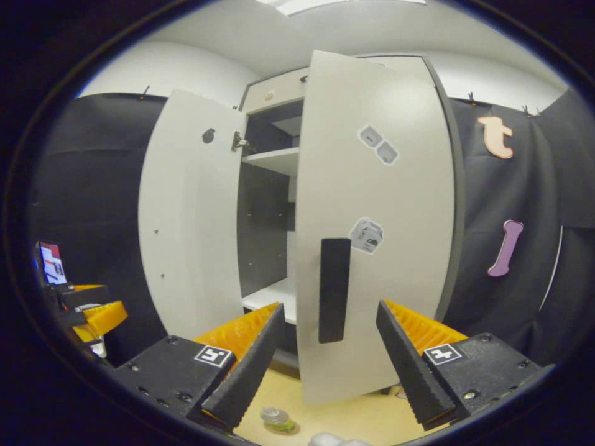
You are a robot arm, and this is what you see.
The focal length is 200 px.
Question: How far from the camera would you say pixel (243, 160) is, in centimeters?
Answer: Around 50.4 cm

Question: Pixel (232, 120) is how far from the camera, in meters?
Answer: Around 0.435 m

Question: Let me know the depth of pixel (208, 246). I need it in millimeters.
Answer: Around 437 mm

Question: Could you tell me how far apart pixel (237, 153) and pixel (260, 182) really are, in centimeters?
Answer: Around 13.2 cm

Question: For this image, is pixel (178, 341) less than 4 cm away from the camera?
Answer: Nope

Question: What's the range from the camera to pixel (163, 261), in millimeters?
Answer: Around 335 mm

